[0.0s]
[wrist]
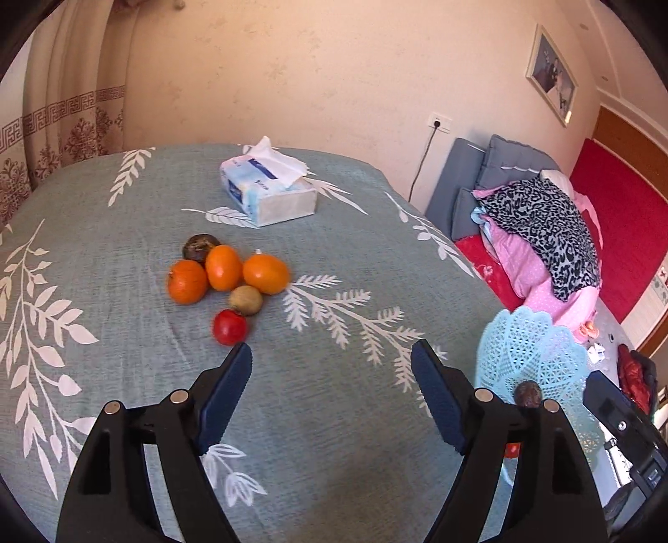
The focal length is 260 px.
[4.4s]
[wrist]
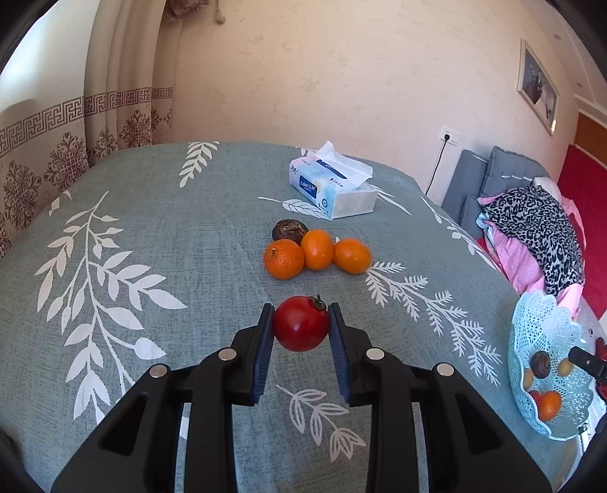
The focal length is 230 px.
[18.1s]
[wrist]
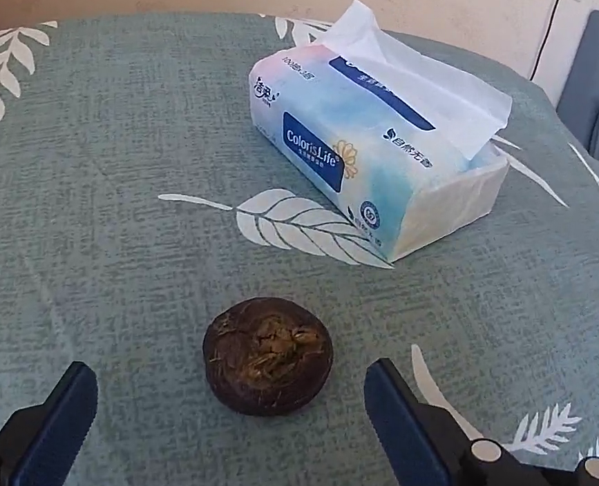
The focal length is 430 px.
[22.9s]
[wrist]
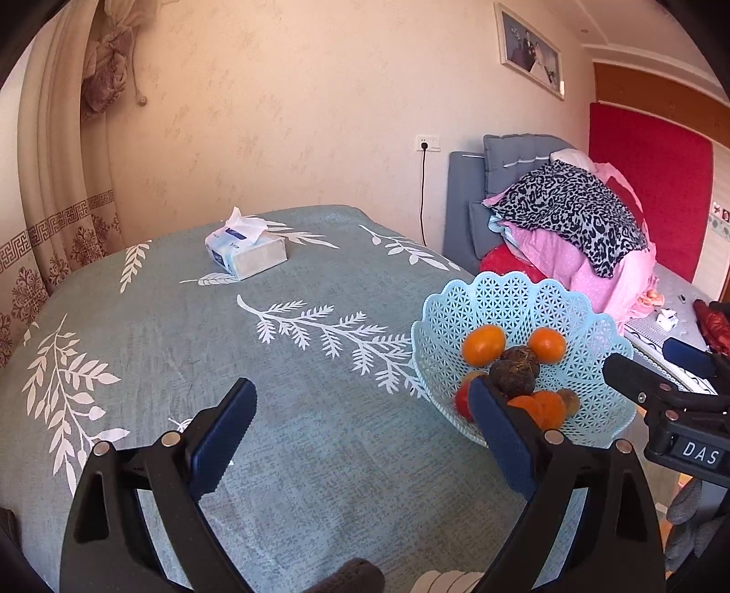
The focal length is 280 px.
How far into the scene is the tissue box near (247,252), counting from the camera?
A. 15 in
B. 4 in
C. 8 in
A

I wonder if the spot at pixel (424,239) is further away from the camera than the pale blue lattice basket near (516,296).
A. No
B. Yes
B

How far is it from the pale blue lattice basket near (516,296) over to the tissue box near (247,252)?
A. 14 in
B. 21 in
A

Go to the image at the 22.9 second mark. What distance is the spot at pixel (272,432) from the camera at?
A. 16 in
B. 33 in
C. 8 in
C

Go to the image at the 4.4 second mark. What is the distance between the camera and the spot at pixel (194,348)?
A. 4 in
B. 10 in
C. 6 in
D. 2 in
C

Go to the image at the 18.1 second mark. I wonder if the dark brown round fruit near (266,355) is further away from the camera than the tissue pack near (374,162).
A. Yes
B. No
B

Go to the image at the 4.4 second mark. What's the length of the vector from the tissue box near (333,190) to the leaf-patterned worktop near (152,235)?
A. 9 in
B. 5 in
A

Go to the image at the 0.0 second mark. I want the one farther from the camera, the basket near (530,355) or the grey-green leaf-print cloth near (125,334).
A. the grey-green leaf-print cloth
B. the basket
B

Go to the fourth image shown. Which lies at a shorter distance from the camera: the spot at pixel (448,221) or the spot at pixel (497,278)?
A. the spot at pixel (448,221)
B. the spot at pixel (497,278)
B

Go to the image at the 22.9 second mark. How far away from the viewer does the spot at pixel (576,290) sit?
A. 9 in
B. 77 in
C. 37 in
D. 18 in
C

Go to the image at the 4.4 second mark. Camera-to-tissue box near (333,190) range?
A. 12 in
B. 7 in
A

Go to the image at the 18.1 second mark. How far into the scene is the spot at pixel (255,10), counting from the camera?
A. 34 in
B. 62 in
A

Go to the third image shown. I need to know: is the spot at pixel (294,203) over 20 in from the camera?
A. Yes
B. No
B

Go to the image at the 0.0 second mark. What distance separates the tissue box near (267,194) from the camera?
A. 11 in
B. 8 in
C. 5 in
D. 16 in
A

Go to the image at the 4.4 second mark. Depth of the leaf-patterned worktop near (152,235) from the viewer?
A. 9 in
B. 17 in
A

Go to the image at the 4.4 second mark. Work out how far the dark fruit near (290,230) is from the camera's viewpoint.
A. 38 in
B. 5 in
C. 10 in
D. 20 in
C

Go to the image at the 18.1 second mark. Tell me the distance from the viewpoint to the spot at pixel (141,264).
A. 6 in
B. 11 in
A

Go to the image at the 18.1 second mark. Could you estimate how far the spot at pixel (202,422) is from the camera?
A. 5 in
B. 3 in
A

